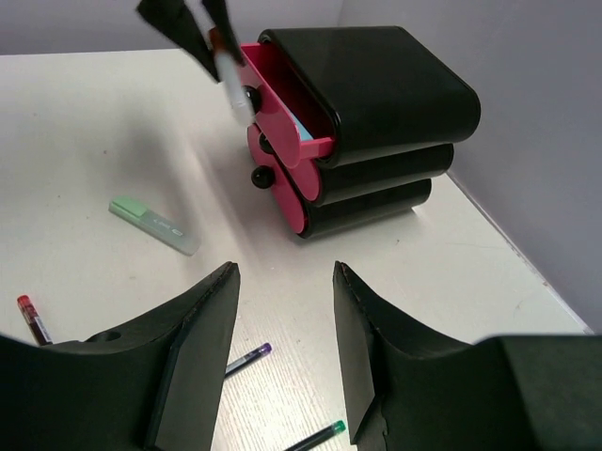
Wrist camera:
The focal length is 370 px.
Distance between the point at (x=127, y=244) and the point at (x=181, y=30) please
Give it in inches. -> roughly 9.3 in
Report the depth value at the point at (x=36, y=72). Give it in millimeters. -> roughly 560 mm
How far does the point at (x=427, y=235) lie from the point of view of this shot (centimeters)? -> roughly 51.8 cm
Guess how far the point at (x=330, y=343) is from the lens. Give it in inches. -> roughly 15.5 in
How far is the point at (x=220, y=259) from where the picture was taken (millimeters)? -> roughly 426 mm
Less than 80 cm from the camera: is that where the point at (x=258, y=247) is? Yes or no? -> yes
